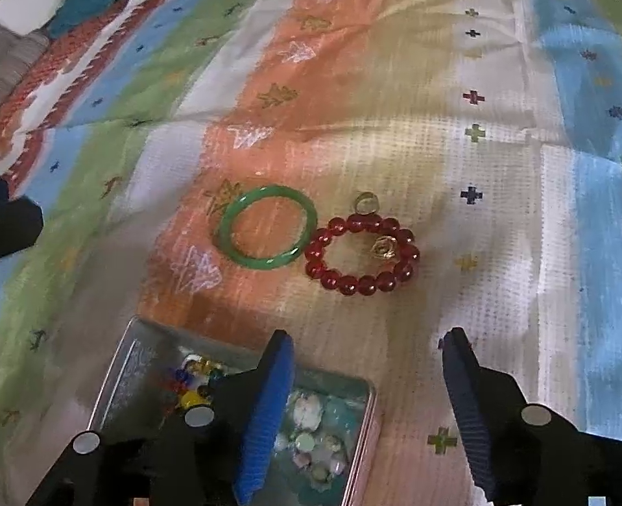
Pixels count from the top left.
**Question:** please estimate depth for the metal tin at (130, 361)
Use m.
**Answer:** 0.205 m

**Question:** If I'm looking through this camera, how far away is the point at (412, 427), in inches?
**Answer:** 8.0 in

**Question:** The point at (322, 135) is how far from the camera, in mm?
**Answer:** 320 mm

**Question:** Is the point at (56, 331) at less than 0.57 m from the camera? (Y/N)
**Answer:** Y

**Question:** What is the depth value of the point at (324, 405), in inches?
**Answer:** 8.5 in

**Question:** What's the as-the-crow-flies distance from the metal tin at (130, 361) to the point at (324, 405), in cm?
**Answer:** 11.4 cm

